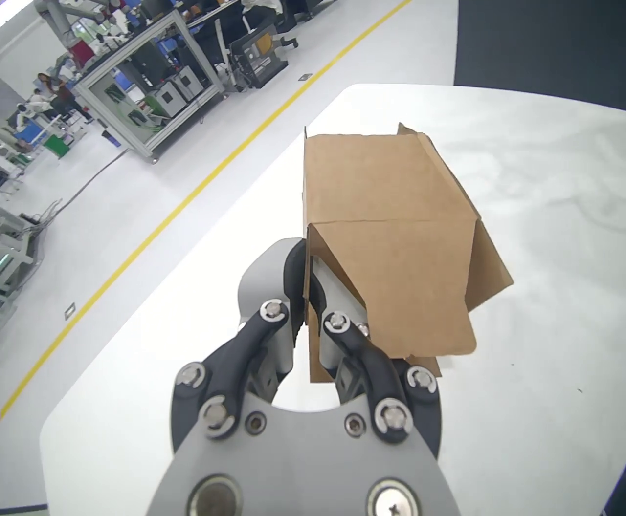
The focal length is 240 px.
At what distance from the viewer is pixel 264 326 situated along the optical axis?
8.4 cm

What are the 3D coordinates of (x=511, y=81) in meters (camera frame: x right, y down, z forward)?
(0.703, -0.610, 0.716)

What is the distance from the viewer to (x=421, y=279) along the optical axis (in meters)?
0.094

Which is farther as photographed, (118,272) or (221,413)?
(118,272)

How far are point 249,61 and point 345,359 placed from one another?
10.269 ft

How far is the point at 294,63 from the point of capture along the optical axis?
2504 mm

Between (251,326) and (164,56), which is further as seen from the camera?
(164,56)

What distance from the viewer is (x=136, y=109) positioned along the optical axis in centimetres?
224.8

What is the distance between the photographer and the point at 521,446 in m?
0.172

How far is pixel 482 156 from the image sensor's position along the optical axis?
12.60 inches

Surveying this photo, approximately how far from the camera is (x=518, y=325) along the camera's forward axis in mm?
215

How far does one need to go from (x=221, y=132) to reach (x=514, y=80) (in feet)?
7.390

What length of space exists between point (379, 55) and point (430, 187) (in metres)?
2.569

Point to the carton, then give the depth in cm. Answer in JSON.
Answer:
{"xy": [391, 229], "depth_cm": 10.6}

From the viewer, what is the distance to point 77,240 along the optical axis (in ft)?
7.468

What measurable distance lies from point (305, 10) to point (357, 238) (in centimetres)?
472.0

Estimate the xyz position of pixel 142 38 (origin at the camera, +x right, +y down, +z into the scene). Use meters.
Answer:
(-1.507, -2.057, 1.957)

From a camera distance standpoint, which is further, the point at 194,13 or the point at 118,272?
the point at 194,13
